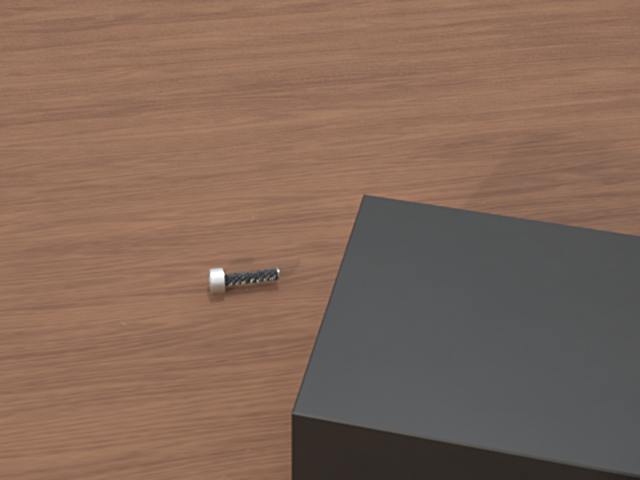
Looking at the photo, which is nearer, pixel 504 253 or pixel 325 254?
pixel 504 253

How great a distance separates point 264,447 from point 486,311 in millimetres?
141

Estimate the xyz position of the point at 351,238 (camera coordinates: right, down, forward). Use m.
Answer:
(0.016, -0.001, 0.585)

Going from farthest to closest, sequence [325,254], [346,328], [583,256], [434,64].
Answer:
1. [434,64]
2. [325,254]
3. [583,256]
4. [346,328]

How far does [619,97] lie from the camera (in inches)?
34.03

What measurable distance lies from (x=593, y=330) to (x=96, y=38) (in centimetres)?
52.3

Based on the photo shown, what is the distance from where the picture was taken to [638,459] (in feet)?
1.571

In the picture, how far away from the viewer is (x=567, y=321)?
0.541 metres

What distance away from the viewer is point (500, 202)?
2.508 feet

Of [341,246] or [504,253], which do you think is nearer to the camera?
[504,253]

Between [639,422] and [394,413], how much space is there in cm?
10.3

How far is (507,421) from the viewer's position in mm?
493

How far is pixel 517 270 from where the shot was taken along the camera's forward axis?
568 millimetres

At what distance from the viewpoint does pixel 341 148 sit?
2.652 feet

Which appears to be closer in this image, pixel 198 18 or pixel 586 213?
pixel 586 213

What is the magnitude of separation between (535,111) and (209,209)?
0.256 meters

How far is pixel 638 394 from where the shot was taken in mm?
507

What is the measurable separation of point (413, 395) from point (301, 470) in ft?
0.200

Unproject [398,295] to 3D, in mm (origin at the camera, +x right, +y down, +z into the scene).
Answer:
(37, 26, 553)

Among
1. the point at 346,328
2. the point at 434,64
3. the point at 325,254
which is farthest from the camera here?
the point at 434,64

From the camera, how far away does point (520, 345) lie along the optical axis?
0.528 metres

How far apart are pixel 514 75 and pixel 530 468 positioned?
1.513ft

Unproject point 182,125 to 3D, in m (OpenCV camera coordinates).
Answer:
(-0.097, -0.081, 0.827)
